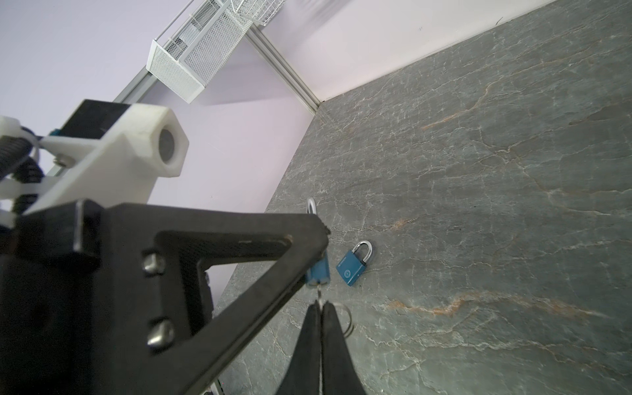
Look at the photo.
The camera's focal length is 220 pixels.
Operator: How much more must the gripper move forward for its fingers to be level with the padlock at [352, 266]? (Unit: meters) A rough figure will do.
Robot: Roughly 0.18 meters.
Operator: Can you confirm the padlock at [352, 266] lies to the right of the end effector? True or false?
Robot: True.
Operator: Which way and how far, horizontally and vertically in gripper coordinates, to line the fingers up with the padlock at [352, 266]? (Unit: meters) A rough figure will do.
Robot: 0.05 meters to the right and 0.15 meters down.
